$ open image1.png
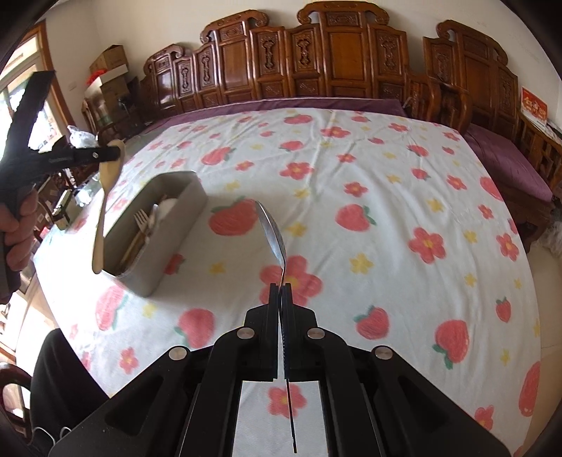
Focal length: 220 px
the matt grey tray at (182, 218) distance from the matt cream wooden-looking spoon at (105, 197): 0.125 metres
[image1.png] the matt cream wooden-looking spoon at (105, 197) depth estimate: 0.190 metres
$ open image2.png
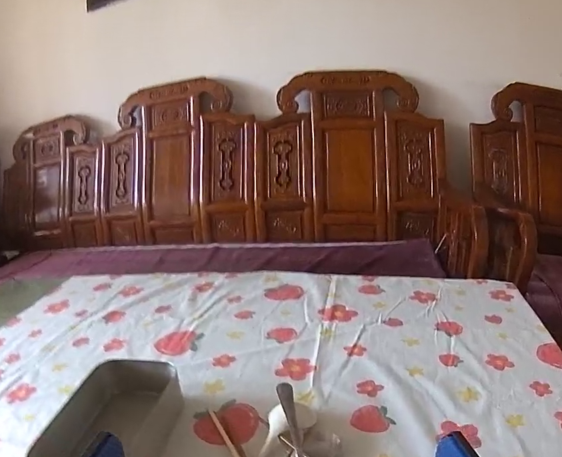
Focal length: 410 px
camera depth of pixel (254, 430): 0.429 metres
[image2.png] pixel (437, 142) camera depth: 1.418 metres
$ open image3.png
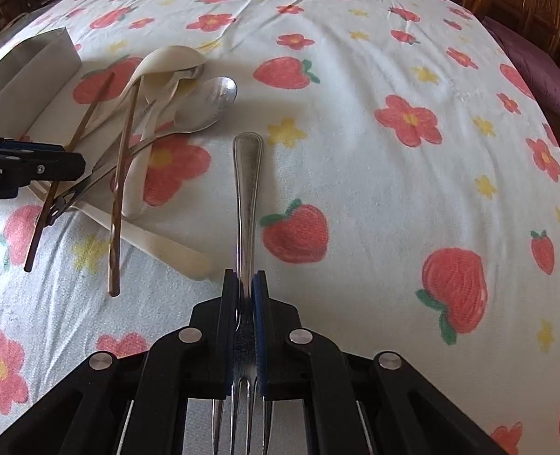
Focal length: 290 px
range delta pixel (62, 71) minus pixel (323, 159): 0.035 metres
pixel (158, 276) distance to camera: 0.136 metres
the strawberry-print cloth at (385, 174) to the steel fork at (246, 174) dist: 0.085 metres
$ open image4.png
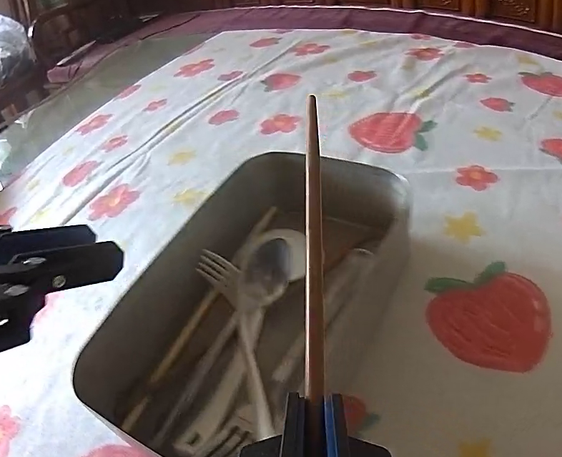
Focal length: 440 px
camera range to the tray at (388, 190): 0.275 metres
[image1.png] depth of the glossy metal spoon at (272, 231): 0.143 metres
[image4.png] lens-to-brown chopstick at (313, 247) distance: 0.148 metres
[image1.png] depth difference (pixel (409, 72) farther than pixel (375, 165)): 0.357 metres
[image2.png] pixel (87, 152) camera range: 1.744 metres
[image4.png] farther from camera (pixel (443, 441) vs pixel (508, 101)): pixel (508, 101)
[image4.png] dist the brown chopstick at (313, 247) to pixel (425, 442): 0.124 metres
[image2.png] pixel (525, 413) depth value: 0.410 metres
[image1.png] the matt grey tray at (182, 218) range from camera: 0.296 metres
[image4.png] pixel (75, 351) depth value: 0.282 metres
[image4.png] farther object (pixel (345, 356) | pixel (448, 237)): pixel (448, 237)
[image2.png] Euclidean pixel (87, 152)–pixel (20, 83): 0.666 metres
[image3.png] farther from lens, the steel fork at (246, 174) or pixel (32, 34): pixel (32, 34)
